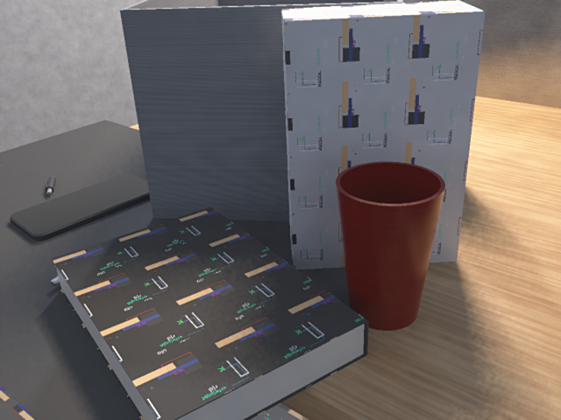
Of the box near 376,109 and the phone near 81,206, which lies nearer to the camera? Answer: The box, it seems.
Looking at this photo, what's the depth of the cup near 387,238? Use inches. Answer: The cup near 387,238 sits about 15.9 in away.
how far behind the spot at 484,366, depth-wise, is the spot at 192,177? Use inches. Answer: Estimated 7.8 in.
